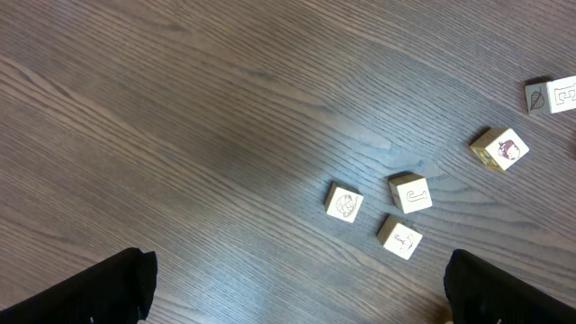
Tell me how far the end effector's fingertips are from the small wooden cube at <399, 237>. (Unit: centimeters) Just the number.
Answer: 23.4
I need the offset from my fingertips to the pale wooden cube at <551, 95> along my own left/right, up/down and forward/back axes. (Unit: centimeters) Just the number. Count right and down and forward as positive.
Answer: [24.6, -0.9, 20.1]
